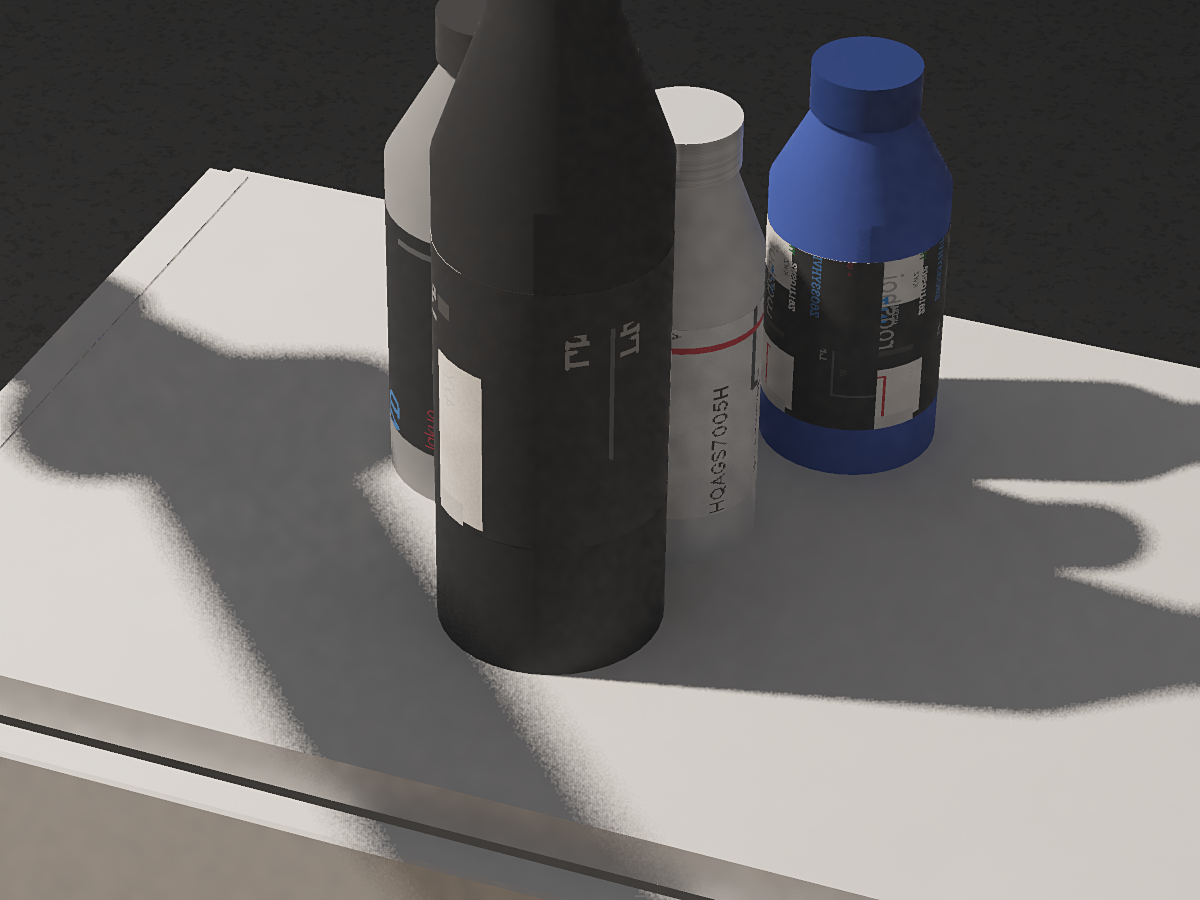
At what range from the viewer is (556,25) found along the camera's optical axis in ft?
2.83

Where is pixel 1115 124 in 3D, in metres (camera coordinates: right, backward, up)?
(0.482, -3.460, 0.305)

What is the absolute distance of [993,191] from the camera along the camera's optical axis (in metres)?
3.35

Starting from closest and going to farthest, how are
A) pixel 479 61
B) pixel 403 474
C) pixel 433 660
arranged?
pixel 479 61 → pixel 433 660 → pixel 403 474

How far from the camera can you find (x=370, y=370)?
42.07 inches

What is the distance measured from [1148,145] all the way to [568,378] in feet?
8.51

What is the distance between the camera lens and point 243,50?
3560 mm

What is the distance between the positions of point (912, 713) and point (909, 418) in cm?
11.3

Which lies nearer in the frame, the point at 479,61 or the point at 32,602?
the point at 479,61

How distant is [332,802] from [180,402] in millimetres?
159

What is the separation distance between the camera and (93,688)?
0.94 m

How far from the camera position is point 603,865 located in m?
0.91

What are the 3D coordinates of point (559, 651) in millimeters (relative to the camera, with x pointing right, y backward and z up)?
(-10, -947, -52)

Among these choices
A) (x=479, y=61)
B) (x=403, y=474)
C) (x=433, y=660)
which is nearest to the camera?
(x=479, y=61)

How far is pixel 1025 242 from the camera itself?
3282 millimetres

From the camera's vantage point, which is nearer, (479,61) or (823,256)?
(479,61)

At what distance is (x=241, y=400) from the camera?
1.05 m

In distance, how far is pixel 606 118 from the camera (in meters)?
0.87

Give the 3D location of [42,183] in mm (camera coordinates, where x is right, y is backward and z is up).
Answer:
(-504, -3347, 241)

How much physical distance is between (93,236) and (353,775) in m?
2.40

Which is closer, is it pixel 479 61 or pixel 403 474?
pixel 479 61

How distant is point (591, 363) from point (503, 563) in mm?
65

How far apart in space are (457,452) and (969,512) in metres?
0.16
